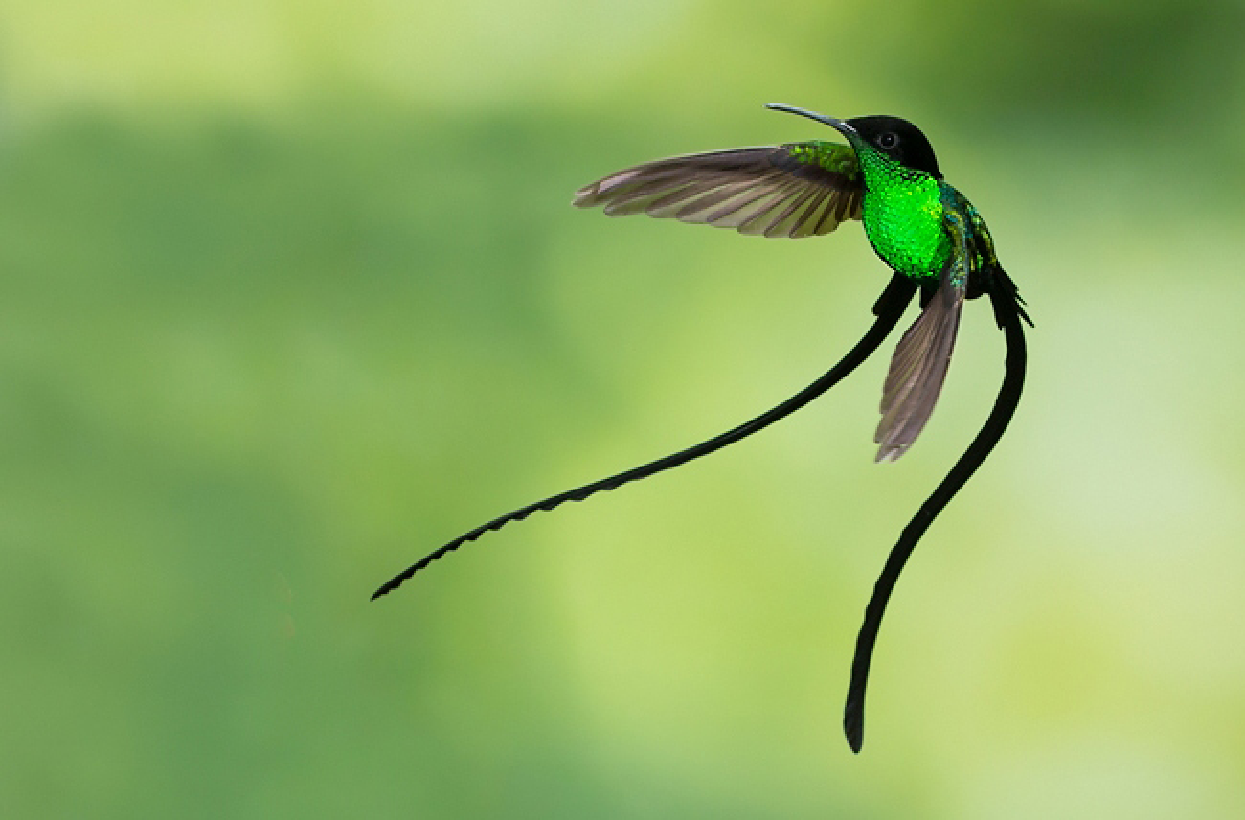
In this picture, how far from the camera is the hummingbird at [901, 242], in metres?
0.456 m.
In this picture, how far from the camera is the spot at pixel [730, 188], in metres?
0.508 m.
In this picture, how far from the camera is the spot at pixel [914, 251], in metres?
0.456 m.
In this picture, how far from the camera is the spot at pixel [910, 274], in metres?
0.458 m.
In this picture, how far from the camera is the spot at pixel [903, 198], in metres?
0.458 m.
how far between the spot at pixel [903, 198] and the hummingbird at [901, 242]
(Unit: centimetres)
0.9 cm.
